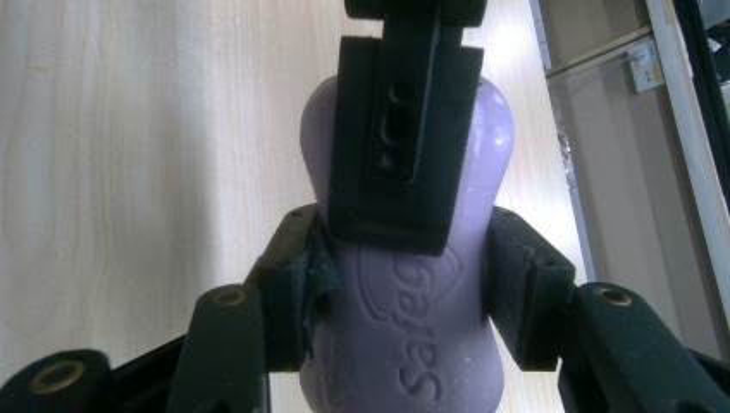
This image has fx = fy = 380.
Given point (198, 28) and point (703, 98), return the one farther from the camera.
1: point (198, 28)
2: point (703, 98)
2
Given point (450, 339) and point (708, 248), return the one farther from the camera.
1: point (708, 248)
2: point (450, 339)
1
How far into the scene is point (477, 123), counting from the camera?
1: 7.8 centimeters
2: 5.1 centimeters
1
